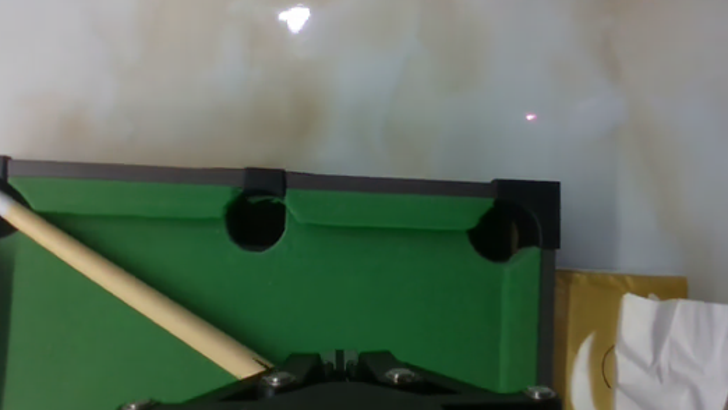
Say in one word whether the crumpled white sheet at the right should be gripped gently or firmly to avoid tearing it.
Gently
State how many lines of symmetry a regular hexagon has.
A regular hexagon has six lines of symmetry.
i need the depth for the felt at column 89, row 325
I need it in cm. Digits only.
35.8
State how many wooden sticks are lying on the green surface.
One wooden stick
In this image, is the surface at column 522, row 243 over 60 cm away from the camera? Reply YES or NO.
NO
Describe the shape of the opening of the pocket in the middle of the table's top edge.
The pocket opening is roughly round.
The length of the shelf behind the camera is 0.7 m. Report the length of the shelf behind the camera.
The shelf behind the camera is 0.7 m long.
